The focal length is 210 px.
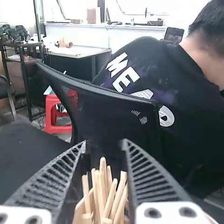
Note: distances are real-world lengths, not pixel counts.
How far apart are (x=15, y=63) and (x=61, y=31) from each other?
0.85 meters

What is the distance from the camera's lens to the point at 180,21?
1.93 metres

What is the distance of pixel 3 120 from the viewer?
1.75m

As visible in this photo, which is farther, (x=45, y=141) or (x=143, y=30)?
(x=143, y=30)

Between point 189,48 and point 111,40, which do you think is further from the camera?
point 111,40

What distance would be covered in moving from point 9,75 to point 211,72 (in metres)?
1.84

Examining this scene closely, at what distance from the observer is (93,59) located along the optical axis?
6.514ft

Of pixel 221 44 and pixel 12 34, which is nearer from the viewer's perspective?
pixel 221 44

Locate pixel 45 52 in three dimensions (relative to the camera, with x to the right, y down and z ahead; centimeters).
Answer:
(-59.8, -53.9, 188.5)

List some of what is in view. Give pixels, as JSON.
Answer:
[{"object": "wooden chopsticks", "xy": [100, 191]}]

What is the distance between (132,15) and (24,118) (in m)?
1.44

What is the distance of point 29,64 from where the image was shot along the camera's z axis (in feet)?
5.61

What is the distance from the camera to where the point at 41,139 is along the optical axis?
0.57 m

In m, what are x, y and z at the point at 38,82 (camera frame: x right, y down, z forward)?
(-0.649, -0.259, 1.864)

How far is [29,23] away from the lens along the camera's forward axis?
7.742 feet

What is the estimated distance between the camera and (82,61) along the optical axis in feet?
6.54

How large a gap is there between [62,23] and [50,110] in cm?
139.6

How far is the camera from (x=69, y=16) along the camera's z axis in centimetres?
243.3
